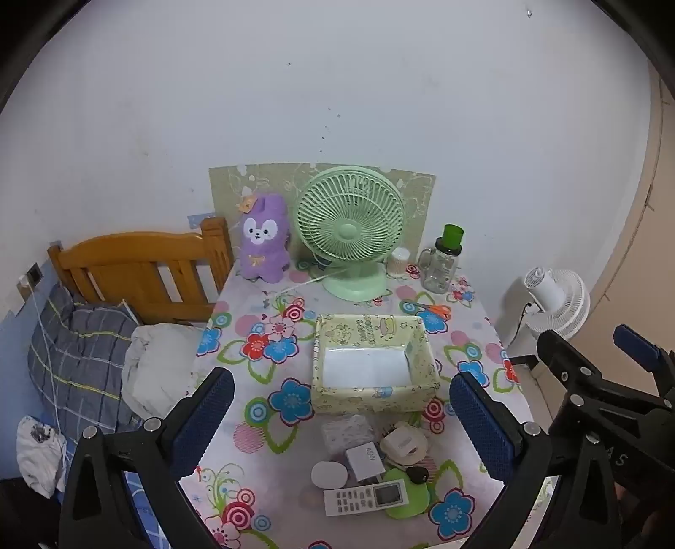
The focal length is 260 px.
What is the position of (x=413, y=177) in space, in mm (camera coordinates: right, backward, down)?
(189, -608, -307)

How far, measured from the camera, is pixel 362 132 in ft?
1.728

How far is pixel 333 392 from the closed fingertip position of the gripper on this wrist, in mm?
241

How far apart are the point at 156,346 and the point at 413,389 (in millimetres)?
614

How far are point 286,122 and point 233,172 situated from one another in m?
0.186

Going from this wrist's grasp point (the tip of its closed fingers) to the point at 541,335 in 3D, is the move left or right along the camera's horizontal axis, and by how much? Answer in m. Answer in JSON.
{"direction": "right", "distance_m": 0.120}

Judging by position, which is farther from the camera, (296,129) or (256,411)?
(296,129)

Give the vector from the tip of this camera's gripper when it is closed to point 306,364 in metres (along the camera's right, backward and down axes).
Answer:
(-0.068, -0.364, 0.100)

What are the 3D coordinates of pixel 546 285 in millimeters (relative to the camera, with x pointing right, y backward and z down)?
(670, -651, -33)

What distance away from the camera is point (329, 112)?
0.490m

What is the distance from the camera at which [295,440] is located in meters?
0.378

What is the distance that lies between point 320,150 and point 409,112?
0.785ft

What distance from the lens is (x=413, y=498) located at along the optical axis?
0.984 ft

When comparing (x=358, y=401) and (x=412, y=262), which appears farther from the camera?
(x=412, y=262)

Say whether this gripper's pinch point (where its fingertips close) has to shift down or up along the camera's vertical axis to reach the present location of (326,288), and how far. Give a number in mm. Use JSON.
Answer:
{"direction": "up", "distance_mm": 53}

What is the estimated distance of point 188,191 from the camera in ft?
1.925

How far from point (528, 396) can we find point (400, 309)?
1255 millimetres

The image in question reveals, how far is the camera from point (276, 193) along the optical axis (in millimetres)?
621

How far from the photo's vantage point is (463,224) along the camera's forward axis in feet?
2.295

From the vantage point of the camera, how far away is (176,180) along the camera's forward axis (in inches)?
21.99

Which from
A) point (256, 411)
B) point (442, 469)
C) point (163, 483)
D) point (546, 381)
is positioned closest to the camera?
point (163, 483)

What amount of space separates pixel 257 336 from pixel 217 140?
49.0cm

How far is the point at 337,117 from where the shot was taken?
1.641 feet

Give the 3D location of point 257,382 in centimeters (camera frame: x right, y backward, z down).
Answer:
(-15.6, -45.3, 16.4)

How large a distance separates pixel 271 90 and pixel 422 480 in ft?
2.699

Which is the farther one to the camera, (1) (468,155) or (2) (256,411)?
(1) (468,155)

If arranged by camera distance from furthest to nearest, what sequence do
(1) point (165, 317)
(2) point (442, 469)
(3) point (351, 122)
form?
(1) point (165, 317), (3) point (351, 122), (2) point (442, 469)
